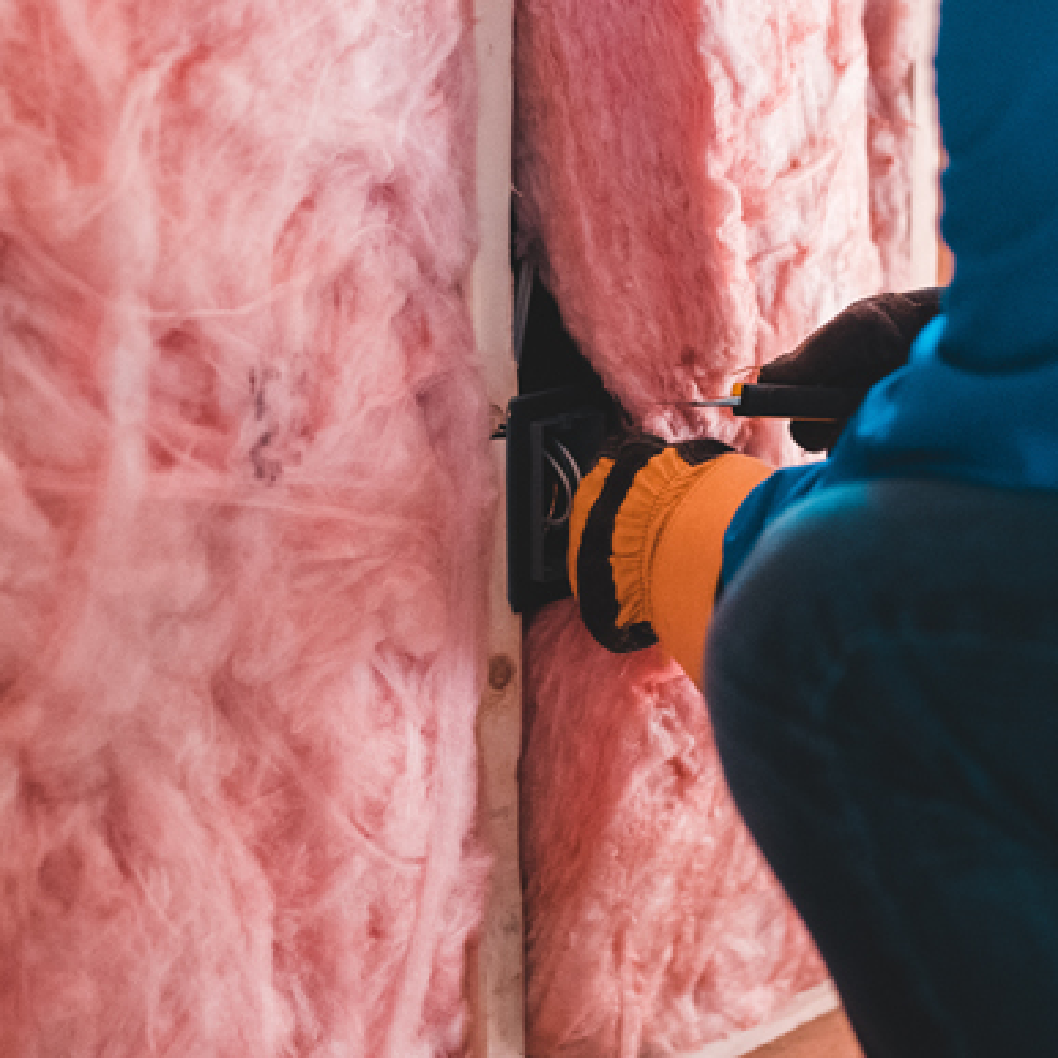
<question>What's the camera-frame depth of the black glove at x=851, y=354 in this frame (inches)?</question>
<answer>38.0</answer>
